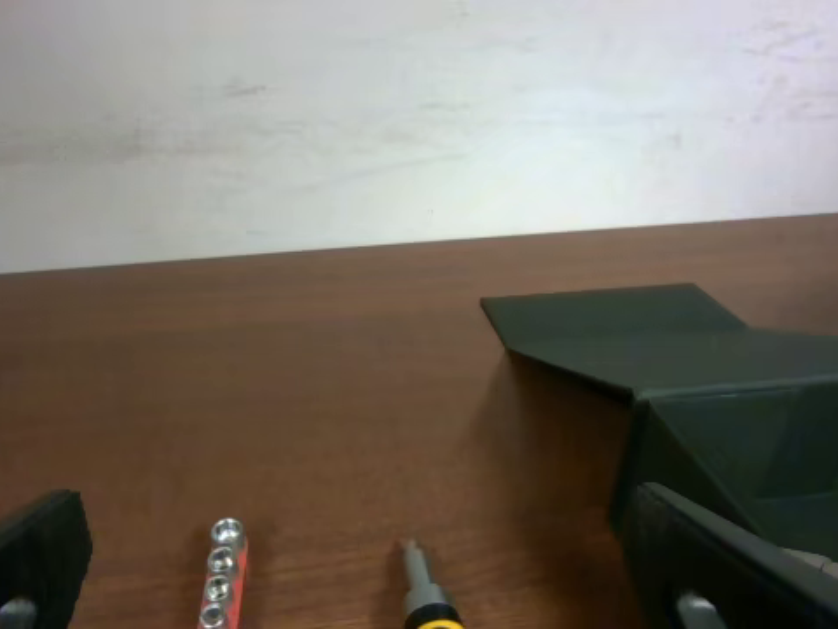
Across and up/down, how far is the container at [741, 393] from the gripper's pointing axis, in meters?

Shift 0.184 m right and 0.081 m down.

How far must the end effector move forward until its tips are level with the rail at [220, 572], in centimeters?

10.6 cm forward.

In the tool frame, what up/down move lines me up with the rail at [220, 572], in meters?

It's 0.142 m down in the gripper's frame.

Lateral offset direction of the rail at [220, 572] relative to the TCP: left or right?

Left, no doubt.

